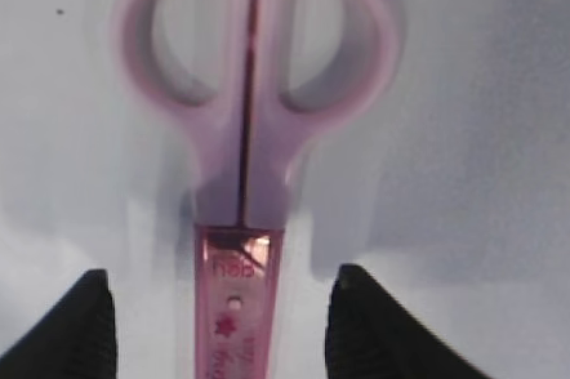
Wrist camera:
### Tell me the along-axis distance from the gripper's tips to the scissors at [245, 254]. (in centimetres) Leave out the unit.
1.1

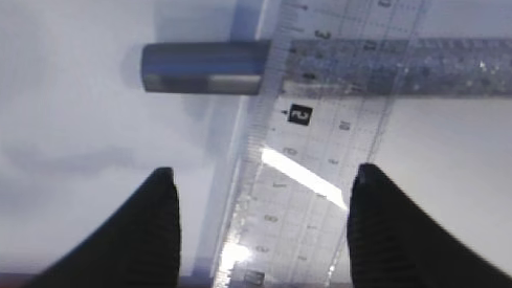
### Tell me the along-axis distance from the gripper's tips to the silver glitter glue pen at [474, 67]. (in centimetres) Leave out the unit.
0.5

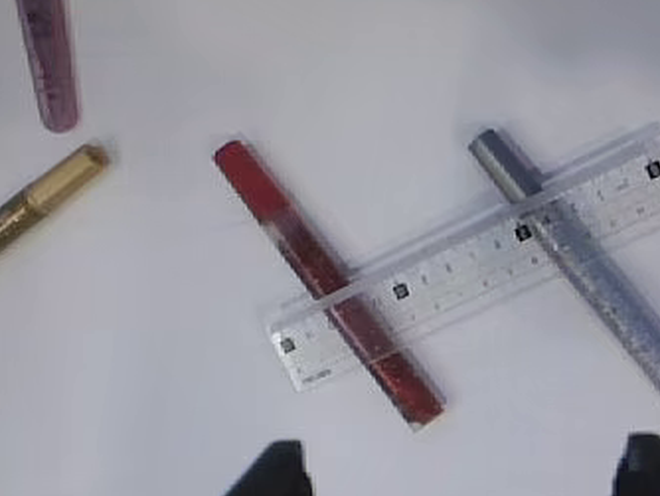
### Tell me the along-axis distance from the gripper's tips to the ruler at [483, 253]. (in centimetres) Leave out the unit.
21.3

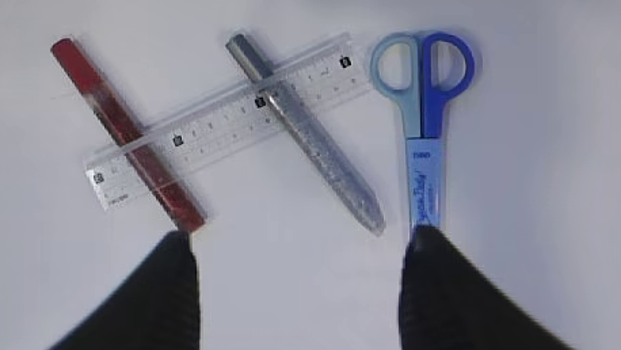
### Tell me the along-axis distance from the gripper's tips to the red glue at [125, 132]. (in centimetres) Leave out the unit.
23.3

